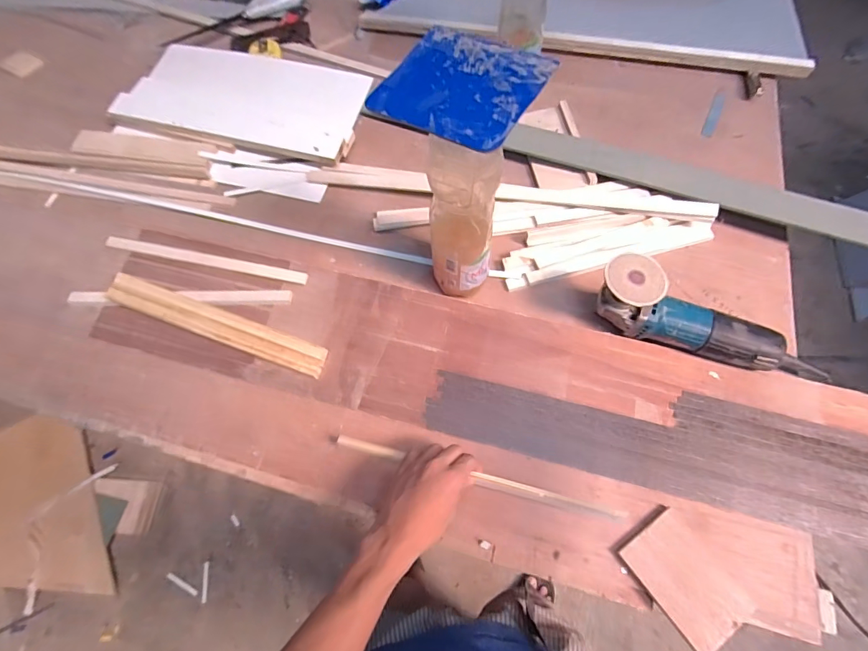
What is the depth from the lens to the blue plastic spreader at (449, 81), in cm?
36.8
